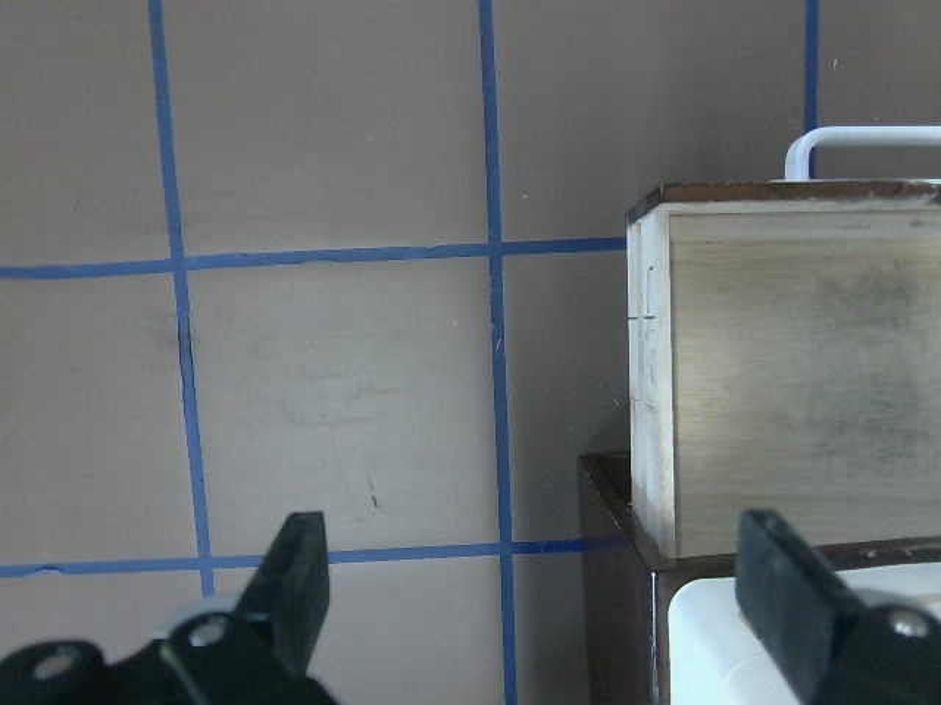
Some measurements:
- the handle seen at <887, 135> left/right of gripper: Right.
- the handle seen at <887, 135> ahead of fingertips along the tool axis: 24.4 centimetres.
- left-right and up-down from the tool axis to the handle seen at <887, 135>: 20.3 centimetres right, 10.9 centimetres up.
